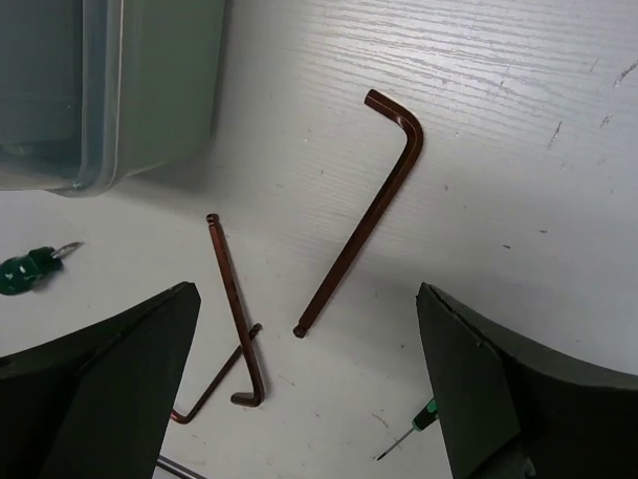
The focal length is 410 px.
range to the spot at pixel (369, 333): 0.294 m
range to the large hex key at (367, 215): 0.271 m
range to the spot at pixel (224, 353): 0.343 m
range to the spot at pixel (118, 30): 0.180 m
range to the spot at pixel (480, 361): 0.092 m
range to the spot at pixel (233, 408): 0.355 m
the spot at pixel (620, 465) depth (from camera): 0.053 m
the spot at pixel (34, 195) z-depth: 0.372 m
